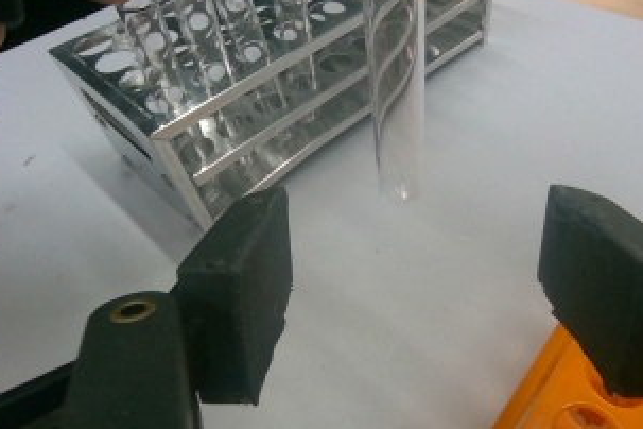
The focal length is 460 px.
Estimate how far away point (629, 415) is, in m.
0.129
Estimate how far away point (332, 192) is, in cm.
25.7
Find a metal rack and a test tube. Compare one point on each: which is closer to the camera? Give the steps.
Metal rack: at (283, 124), depth ≈ 23.5 cm
Test tube: at (138, 11), depth ≈ 17.1 cm
Compare the depths: 17.1 < 23.5
Closer to the camera: test tube
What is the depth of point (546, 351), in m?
0.144
